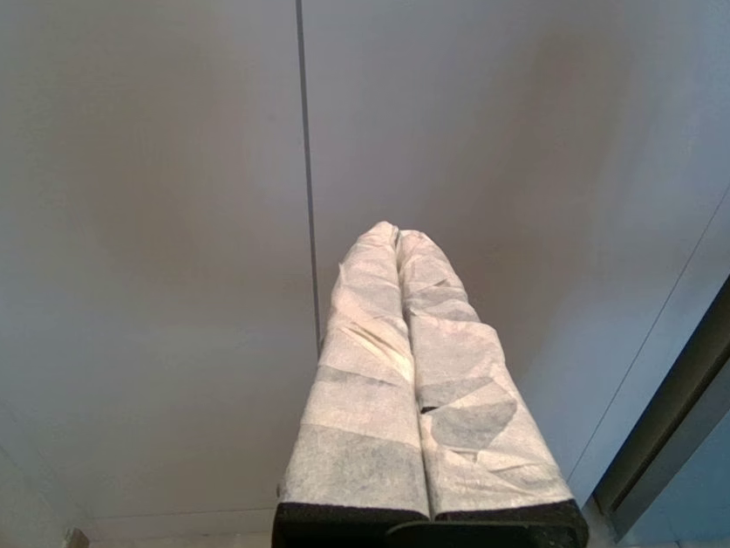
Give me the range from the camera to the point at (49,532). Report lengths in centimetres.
about 96.6 centimetres

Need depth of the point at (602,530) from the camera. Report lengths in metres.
about 1.164 metres

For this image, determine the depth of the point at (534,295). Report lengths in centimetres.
about 71.1 centimetres

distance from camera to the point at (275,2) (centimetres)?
about 44.5 centimetres

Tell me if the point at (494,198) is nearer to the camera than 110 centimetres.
yes

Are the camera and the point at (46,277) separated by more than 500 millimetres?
yes

